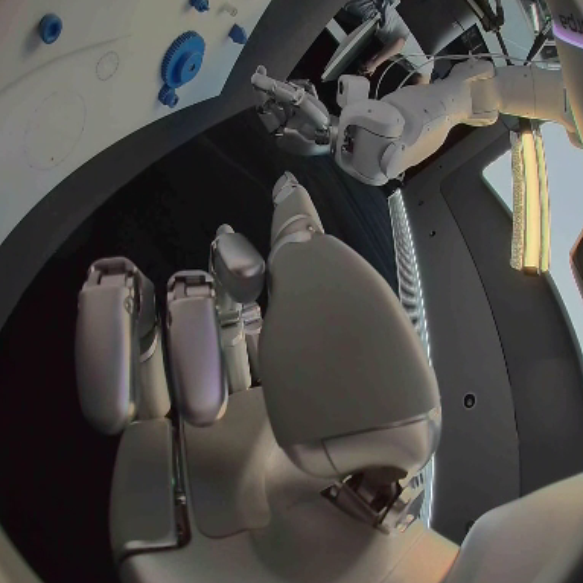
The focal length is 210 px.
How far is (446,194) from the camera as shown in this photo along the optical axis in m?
1.960

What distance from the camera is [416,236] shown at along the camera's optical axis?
6.934 ft

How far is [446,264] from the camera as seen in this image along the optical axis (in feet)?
5.466

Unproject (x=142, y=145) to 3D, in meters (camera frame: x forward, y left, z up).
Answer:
(0.229, 0.228, 0.174)

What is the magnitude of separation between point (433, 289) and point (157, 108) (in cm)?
213.7

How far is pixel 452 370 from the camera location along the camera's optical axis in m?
1.272

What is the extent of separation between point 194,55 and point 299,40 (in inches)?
17.21

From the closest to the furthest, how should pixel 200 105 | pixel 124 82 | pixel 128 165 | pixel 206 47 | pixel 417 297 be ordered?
pixel 124 82 → pixel 206 47 → pixel 128 165 → pixel 200 105 → pixel 417 297

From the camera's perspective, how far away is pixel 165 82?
166 mm

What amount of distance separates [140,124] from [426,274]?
2.250 meters

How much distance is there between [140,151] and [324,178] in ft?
4.769

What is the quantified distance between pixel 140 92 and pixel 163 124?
11.3 centimetres

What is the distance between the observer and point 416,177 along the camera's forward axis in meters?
2.506

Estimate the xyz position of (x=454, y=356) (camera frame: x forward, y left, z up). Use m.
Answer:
(1.301, -1.265, -0.438)

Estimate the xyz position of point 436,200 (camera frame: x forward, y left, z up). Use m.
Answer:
(2.069, -1.796, 0.853)

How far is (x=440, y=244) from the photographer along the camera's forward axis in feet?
5.928

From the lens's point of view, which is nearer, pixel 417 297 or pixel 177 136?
pixel 177 136

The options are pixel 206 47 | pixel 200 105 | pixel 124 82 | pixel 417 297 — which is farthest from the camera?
pixel 417 297

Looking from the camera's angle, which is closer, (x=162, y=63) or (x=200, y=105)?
(x=162, y=63)

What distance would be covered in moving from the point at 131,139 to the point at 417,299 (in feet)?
7.093

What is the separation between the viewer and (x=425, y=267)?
1.855m

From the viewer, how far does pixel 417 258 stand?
6.495 feet
